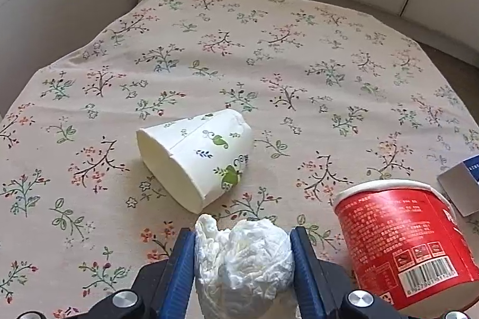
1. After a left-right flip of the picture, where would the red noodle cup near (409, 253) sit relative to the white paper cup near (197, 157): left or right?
left
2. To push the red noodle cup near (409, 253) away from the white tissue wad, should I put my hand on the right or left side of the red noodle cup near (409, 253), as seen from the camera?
left
